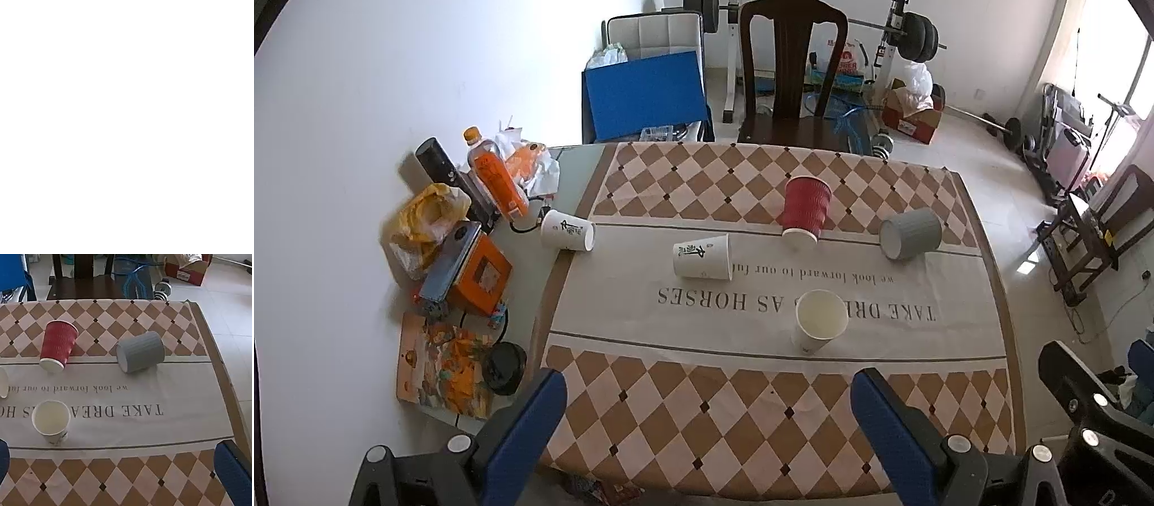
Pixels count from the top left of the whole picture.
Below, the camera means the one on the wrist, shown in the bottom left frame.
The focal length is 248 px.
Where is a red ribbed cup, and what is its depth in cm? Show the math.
Position in the image: (57, 347)
Edges: (48, 371), (65, 321)
Apparent span = √((65 - 48)² + (371 - 321)²) = 53 px
Real span ≈ 13.2 cm
Depth = focal length × real span / apparent span = 248 × 13.2 / 53 = 61.8 cm
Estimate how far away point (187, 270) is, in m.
2.105
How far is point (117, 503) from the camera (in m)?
0.448
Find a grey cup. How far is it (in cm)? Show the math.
Position in the image: (140, 352)
Edges: (135, 336), (145, 370)
Apparent span = √((145 - 135)² + (370 - 336)²) = 35 px
Real span ≈ 8.6 cm
Depth = focal length × real span / apparent span = 248 × 8.6 / 35 = 60.9 cm
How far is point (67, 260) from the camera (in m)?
2.216
